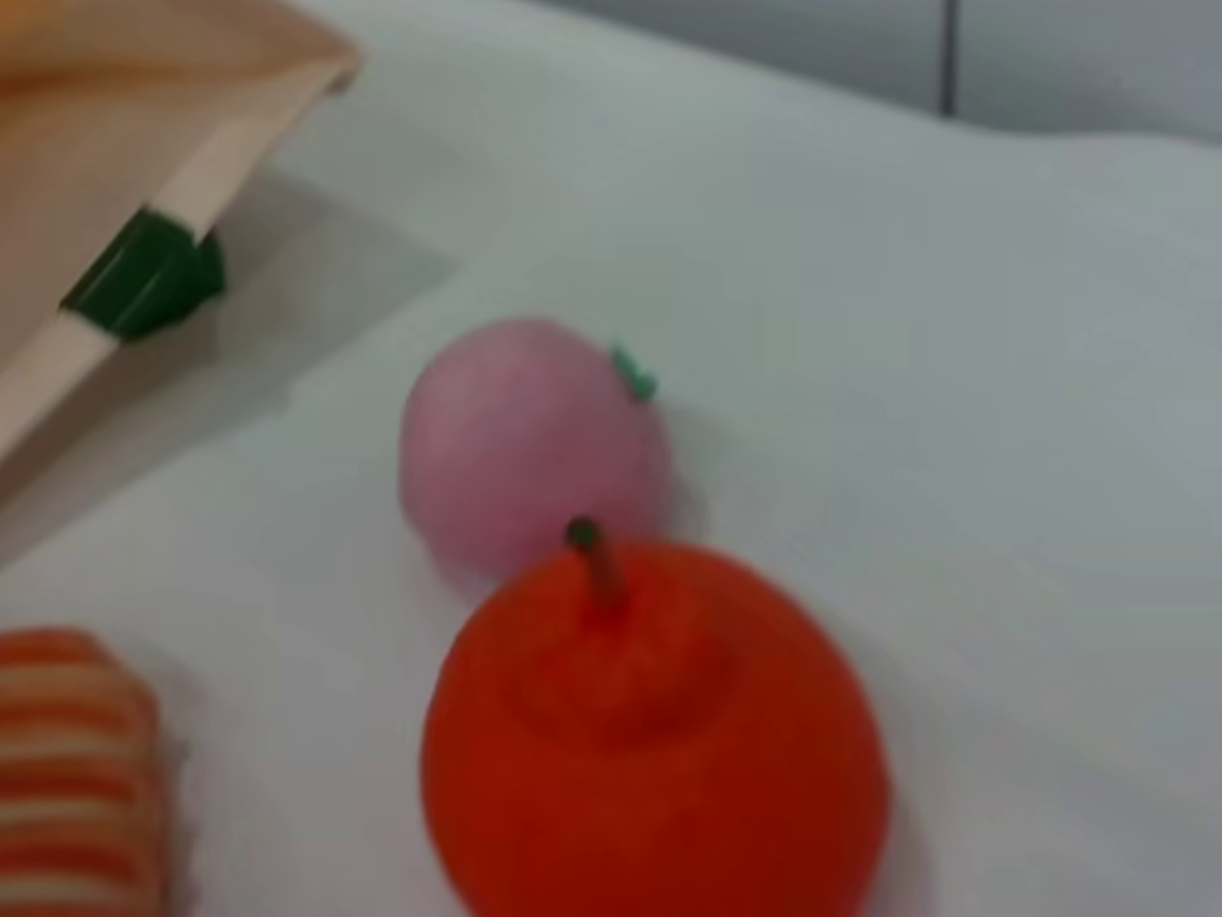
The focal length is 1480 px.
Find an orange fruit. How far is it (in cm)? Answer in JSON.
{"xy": [652, 746], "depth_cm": 24.7}
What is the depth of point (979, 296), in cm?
40.4
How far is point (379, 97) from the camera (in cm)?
53.9
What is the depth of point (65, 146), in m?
0.479
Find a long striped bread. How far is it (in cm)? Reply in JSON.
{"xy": [13, 770], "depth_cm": 30.4}
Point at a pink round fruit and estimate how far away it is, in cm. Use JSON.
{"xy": [529, 443], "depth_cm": 32.5}
